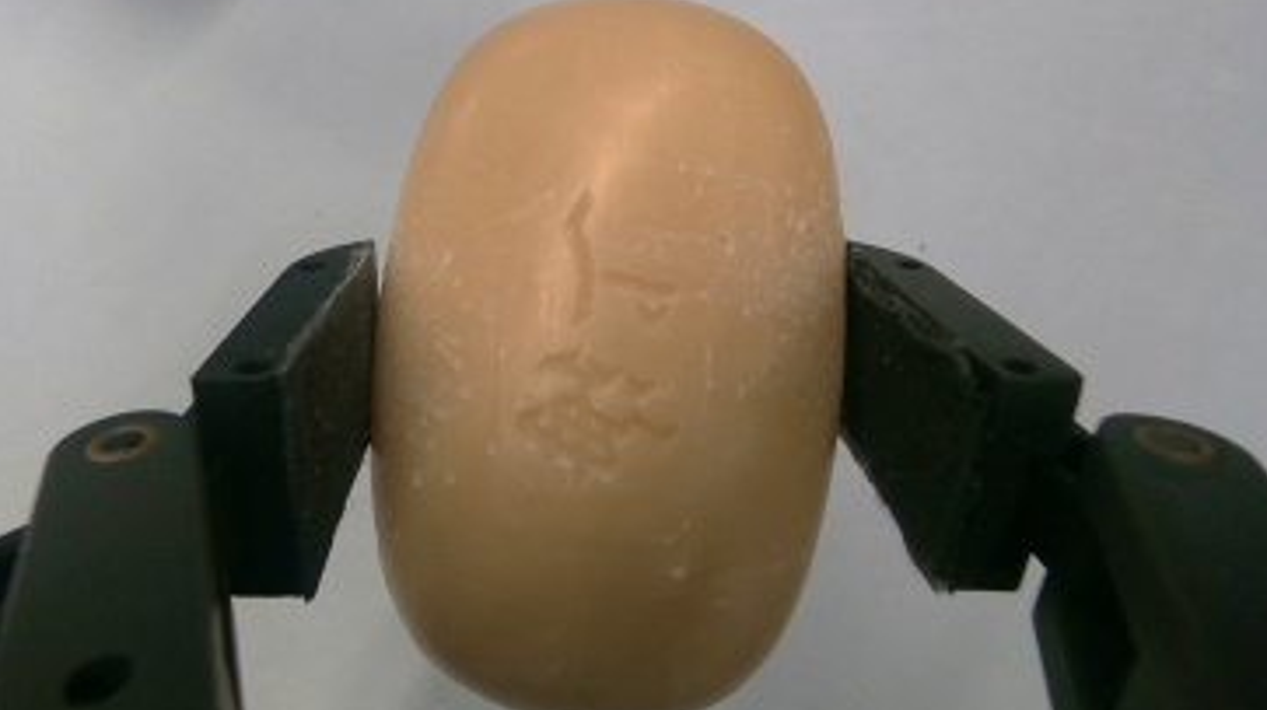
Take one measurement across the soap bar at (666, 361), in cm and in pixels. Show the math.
True size ≈ 5.6 cm
Endpoints: (376, 350), (841, 368)
Size in the image = √((841 − 376)² + (368 − 350)²) = 465 px
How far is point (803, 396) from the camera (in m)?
0.09
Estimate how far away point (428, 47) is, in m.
0.19
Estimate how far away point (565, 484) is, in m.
0.08
